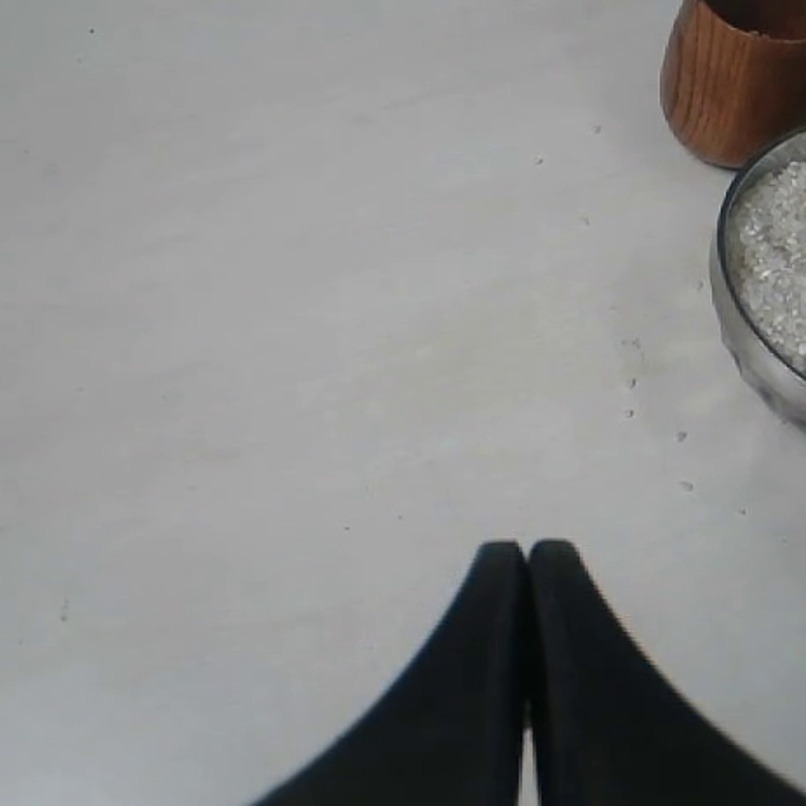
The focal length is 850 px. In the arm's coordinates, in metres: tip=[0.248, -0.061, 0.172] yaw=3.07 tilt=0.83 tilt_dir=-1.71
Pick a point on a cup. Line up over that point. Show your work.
Cup: at (752, 68)
Where the gripper would land: (479, 730)
Error right in the image ≈ 0.104 m
Error up in the image ≈ 0.244 m
Image right, in the arm's axes = (cos(yaw), sin(yaw)) = (cos(3.07), sin(3.07)) = (-0.997, 0.072)
Image up, in the arm's axes = (-sin(yaw), cos(yaw)) = (-0.072, -0.997)
Move = error right × image right + error up × image up = 0.104 × (-0.997, 0.072) + 0.244 × (-0.072, -0.997) = (-0.121, -0.236) m
New position = tip + move = (0.248, -0.061) + (-0.121, -0.236) = (0.127, -0.297) m
Distance to move = √((-0.121)² + (-0.236)²) = 0.265 m
Lined up before the move (within 0.02 m)? 0.265 ≥ 0.02, so no
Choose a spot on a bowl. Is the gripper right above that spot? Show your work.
Bowl: at (791, 392)
Where the gripper would land: (479, 730)
Error right in the image ≈ 0.100 m
Error up in the image ≈ 0.100 m
Image right, in the arm's axes = (cos(yaw), sin(yaw)) = (cos(3.07), sin(3.07)) = (-0.997, 0.072)
Image up, in the arm's axes = (-sin(yaw), cos(yaw)) = (-0.072, -0.997)
Move = error right × image right + error up × image up = 0.100 × (-0.997, 0.072) + 0.100 × (-0.072, -0.997) = (-0.107, -0.093) m
New position = tip + move = (0.248, -0.061) + (-0.107, -0.093) = (0.141, -0.154) m
Distance to move = √((-0.107)² + (-0.093)²) = 0.142 m
Lined up (within 0.02 m)? 0.142 ≥ 0.02, so no
